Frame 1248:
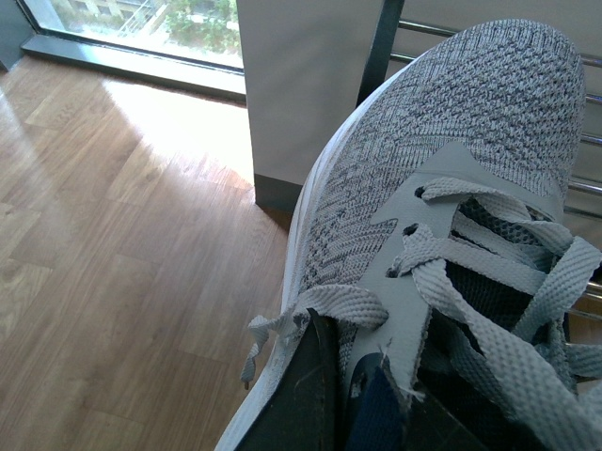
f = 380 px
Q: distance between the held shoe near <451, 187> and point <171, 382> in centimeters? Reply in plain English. I get 67.7 cm.
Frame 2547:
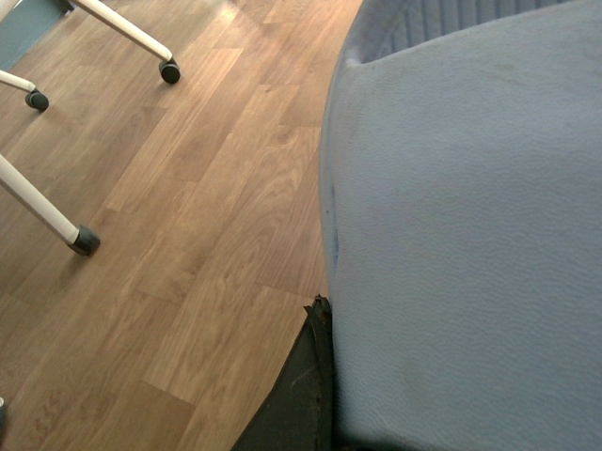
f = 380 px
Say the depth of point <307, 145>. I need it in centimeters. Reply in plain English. Roughly 71.1 cm from the viewpoint.
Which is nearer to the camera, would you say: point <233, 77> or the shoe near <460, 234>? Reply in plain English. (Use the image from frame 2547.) That's the shoe near <460, 234>.
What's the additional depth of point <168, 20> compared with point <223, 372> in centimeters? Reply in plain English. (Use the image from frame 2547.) 69.2 cm more distance.
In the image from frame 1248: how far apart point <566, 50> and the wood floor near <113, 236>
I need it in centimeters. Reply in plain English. Best guess: 84.1 cm.
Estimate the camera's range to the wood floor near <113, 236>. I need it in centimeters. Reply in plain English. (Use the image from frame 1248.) Maybe 80.6 cm.
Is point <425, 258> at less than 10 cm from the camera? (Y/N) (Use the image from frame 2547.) Y.
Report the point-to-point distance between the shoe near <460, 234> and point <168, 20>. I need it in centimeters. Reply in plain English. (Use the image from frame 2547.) 143.1 cm
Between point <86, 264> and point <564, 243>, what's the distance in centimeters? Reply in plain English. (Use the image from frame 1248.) ~84.8 cm
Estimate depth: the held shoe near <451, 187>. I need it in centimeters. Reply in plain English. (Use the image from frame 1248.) That's 10.0 cm.
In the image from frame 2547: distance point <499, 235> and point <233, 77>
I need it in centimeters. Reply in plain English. ~95.7 cm
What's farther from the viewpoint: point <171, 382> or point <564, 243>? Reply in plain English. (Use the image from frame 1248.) Farther: point <171, 382>
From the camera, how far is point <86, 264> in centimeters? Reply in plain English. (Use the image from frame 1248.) About 76.8 cm.
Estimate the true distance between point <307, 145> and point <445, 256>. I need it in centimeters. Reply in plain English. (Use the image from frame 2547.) That's roughly 66.9 cm.
